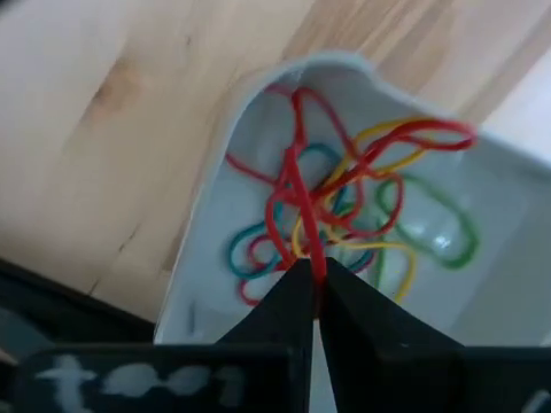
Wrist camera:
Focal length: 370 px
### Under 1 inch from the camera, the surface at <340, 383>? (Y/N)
N.

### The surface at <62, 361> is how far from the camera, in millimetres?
34 millimetres from the camera.

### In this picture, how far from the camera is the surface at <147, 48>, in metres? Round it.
That's 0.14 metres.

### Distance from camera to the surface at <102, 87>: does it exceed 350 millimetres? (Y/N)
N.

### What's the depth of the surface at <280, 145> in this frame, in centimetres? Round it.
Estimated at 17 centimetres.

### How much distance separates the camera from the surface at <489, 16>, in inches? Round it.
6 inches.

